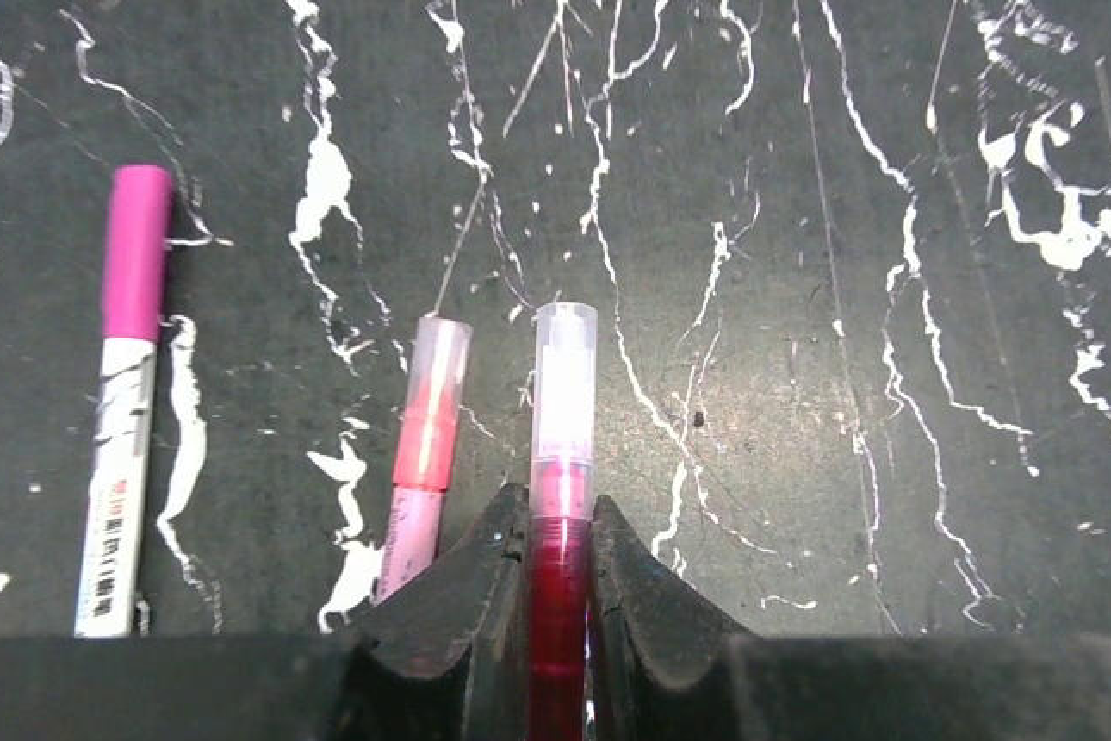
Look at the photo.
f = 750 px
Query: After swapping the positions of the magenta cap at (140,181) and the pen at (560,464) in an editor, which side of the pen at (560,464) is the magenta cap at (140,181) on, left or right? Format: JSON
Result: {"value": "right"}
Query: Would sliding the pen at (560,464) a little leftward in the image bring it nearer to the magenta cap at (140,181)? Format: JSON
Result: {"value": "yes"}
